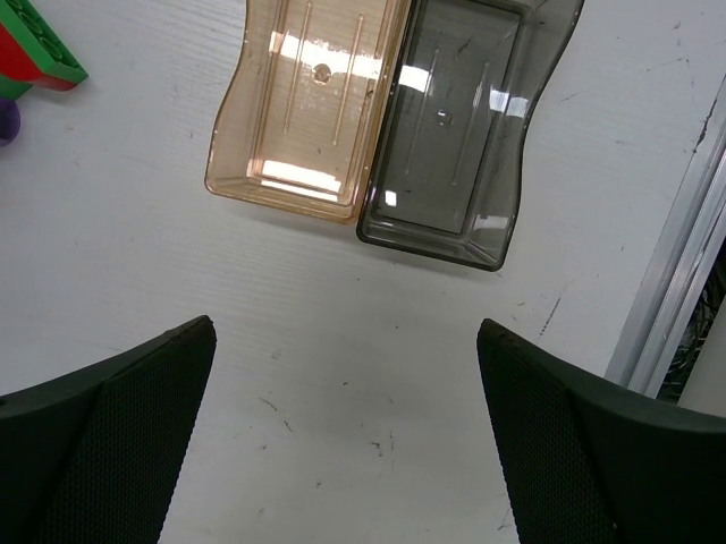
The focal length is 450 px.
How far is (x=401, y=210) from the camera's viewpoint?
0.292 metres

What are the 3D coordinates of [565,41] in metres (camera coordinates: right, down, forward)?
(0.103, -0.121, 0.224)

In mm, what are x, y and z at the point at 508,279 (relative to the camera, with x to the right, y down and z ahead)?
(100, 1, 306)

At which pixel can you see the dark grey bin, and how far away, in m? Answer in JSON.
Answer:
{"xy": [454, 126], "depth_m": 0.282}

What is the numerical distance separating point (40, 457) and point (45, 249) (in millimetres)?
284

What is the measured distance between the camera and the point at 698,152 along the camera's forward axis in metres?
0.288

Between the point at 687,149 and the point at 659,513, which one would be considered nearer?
the point at 659,513

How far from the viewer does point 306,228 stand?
0.296 metres

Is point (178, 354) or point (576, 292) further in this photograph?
point (576, 292)

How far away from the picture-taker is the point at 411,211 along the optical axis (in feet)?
0.961

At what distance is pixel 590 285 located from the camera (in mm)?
308

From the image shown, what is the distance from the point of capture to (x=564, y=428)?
0.283ft

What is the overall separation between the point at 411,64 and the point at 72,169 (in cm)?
22.7

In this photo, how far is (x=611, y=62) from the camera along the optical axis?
10.83 inches

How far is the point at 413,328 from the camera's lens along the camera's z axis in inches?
12.34

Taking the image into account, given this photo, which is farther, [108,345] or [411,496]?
[411,496]

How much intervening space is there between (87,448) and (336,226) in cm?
22.8

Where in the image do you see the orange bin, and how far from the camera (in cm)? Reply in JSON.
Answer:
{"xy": [307, 102], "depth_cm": 27.7}

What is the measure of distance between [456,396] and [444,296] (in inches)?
3.04
